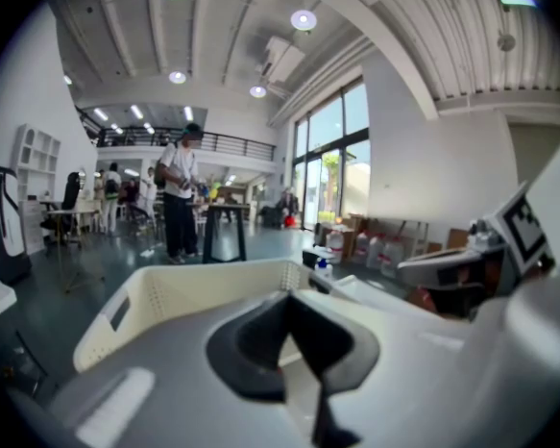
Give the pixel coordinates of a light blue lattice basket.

I don't see a light blue lattice basket.

